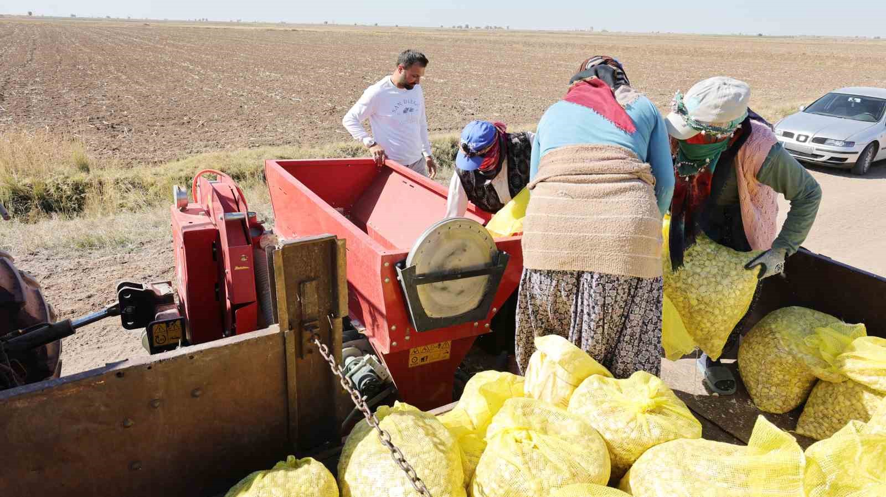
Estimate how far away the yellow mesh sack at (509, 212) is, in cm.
320.5
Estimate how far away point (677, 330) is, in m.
3.031
